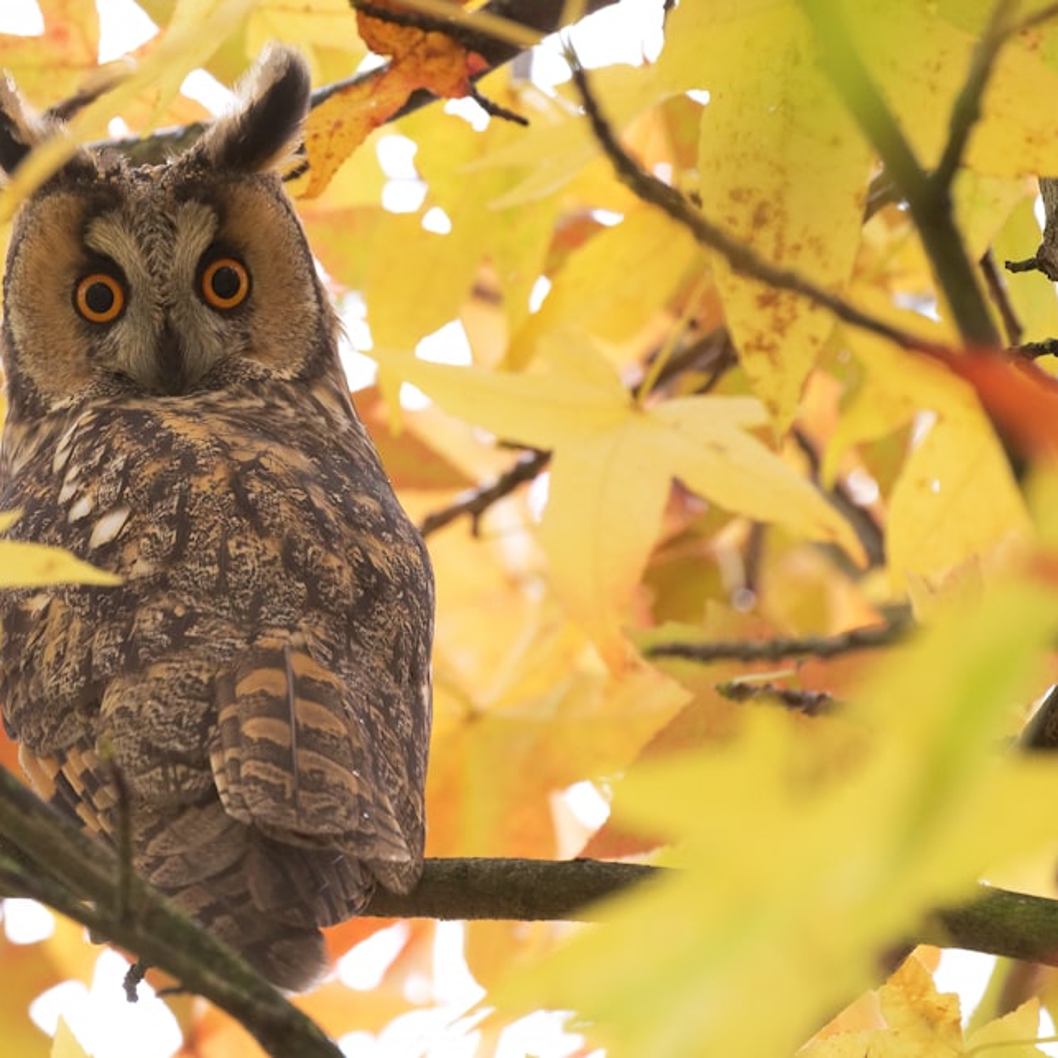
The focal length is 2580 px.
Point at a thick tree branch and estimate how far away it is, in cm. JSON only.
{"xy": [580, 886], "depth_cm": 115.5}
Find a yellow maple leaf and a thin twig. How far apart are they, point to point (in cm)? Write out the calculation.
Yellow maple leaf: at (622, 469), depth ≈ 96.2 cm
Thin twig: at (723, 239), depth ≈ 81.9 cm
Gap in the image plane ≈ 7.3 cm
Depth gap = 96.2 - 81.9 = 14.3 cm
Total distance = √(gap in the image plane² + depth gap²) = √(7.3² + 14.3²) = 16.1 cm
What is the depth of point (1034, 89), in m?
0.958
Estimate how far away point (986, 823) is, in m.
0.622
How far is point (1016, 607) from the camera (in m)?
0.613
